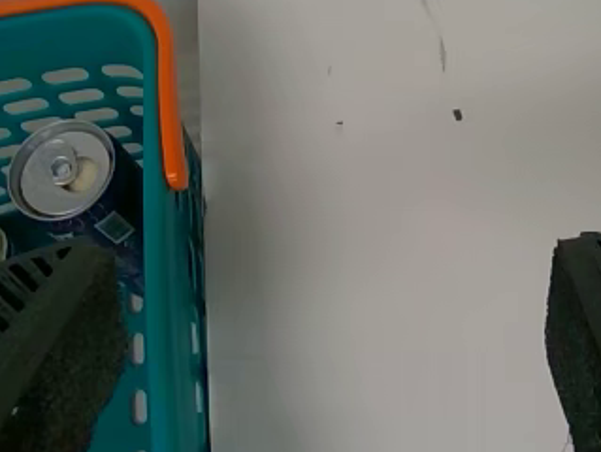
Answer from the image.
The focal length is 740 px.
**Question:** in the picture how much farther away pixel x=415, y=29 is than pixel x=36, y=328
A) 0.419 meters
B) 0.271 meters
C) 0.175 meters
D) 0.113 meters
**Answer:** B) 0.271 meters

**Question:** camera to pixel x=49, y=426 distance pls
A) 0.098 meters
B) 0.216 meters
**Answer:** A) 0.098 meters

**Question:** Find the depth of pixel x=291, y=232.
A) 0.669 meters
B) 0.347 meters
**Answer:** B) 0.347 meters

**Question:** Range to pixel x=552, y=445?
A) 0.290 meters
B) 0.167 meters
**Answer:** A) 0.290 meters

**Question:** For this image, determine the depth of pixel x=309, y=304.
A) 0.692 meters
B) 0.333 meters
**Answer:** B) 0.333 meters

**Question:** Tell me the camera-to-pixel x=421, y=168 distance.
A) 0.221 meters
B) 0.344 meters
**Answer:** B) 0.344 meters

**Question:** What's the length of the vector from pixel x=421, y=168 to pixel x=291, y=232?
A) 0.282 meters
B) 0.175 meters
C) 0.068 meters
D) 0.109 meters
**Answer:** C) 0.068 meters

